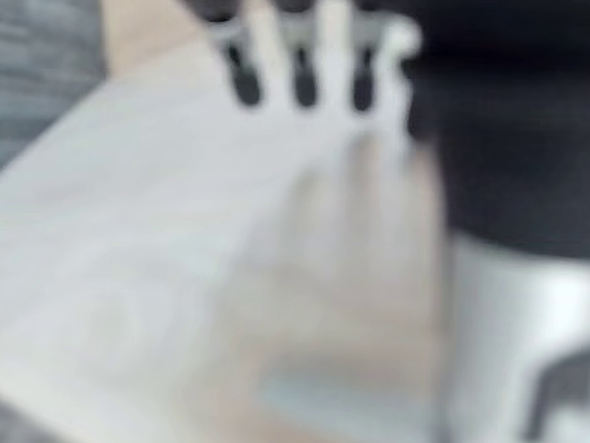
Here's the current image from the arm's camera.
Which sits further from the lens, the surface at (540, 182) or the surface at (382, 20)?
The surface at (382, 20)

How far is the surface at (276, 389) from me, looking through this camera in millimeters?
145 mm

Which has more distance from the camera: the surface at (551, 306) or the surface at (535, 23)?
The surface at (551, 306)

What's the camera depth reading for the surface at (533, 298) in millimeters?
76 mm

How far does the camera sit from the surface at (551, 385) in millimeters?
81 mm

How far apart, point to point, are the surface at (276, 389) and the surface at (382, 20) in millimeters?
130 mm

